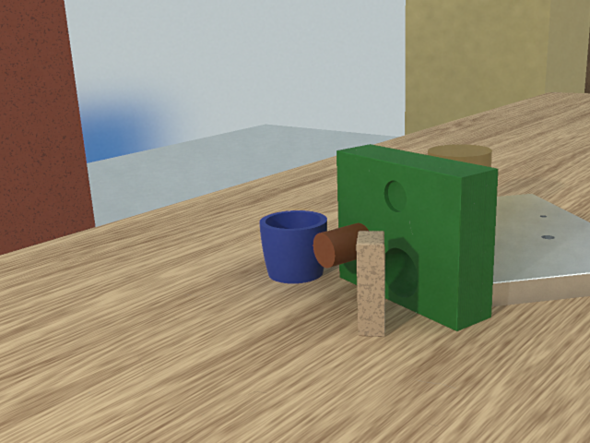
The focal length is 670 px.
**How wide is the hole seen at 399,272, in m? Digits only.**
0.035

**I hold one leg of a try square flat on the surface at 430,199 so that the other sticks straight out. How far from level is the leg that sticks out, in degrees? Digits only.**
0

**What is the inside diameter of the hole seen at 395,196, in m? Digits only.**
0.021

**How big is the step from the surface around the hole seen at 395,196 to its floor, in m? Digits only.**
0.003

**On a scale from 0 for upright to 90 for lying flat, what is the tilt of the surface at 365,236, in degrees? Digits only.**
90

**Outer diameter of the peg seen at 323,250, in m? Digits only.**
0.025

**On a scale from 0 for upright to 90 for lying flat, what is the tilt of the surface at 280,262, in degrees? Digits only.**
7

